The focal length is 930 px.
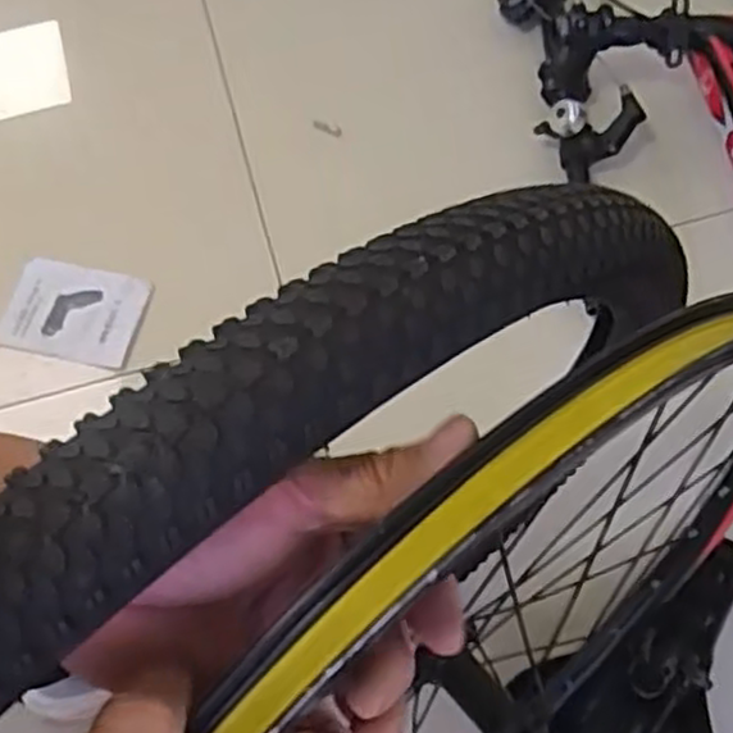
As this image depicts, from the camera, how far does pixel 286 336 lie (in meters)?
0.26

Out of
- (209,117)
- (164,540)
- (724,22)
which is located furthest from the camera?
(209,117)

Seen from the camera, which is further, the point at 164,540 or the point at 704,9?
the point at 704,9

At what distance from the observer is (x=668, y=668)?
0.62 m

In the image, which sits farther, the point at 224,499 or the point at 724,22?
the point at 724,22

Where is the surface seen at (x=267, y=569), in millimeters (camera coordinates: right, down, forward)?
(-30, 61, 283)

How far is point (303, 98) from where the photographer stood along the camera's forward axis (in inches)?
58.41

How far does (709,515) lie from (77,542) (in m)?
0.44

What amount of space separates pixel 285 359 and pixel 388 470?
0.174 ft

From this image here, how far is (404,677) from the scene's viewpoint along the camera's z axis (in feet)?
0.90

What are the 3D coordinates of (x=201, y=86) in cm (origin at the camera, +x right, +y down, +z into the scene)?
(-27.7, -47.2, 154.9)

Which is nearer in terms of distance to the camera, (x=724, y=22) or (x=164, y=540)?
(x=164, y=540)

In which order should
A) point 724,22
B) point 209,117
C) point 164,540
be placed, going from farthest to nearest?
point 209,117 > point 724,22 > point 164,540

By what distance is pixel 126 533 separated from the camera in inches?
9.33

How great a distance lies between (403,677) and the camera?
273 millimetres

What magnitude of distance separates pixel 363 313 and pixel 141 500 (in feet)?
0.26

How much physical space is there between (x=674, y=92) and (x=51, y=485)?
2.469 feet

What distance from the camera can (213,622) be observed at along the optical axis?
288 millimetres

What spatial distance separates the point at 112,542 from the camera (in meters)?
0.24

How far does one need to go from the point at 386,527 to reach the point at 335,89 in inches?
53.07

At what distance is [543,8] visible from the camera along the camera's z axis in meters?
0.94

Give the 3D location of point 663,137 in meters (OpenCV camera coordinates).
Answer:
(0.271, -0.209, 0.845)

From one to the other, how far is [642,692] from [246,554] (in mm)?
450
